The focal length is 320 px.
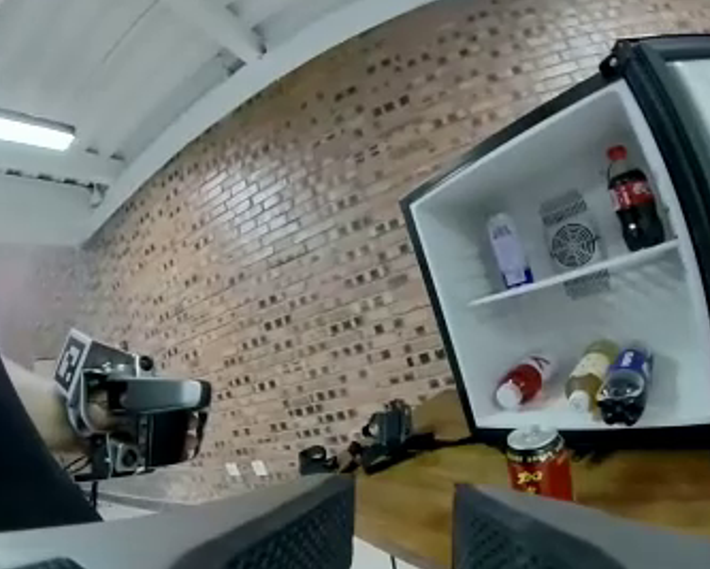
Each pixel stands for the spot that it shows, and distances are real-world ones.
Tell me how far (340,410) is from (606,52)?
84.99 inches

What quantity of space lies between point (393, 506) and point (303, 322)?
4.082 feet

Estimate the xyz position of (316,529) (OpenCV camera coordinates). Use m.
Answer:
(-0.014, 0.075, 0.084)

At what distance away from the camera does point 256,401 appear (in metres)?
1.760

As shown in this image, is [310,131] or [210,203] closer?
[310,131]

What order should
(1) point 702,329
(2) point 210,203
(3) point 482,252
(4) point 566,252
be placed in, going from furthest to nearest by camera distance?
(2) point 210,203
(3) point 482,252
(4) point 566,252
(1) point 702,329

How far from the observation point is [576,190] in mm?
521

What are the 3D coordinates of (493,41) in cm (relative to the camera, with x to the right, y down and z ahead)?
(61.2, -117.8, 127.7)

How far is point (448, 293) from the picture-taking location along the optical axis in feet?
1.850

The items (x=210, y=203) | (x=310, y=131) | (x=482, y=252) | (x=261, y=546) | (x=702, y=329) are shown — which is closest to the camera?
(x=261, y=546)

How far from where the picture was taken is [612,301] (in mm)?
486

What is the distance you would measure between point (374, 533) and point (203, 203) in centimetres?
201.7

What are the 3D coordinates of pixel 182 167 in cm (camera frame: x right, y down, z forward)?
(-115.5, -79.0, 204.1)

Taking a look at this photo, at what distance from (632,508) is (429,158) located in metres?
1.421

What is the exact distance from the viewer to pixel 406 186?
1433 millimetres

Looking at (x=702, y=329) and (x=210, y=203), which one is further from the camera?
(x=210, y=203)

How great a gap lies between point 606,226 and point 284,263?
4.763 feet

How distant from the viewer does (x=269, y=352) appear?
67.66 inches

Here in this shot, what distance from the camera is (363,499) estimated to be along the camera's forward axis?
49.0cm

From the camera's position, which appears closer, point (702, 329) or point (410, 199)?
point (702, 329)

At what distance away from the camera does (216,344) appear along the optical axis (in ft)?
6.176

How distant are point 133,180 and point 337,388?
7.389 feet

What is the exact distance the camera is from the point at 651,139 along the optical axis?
0.272 m
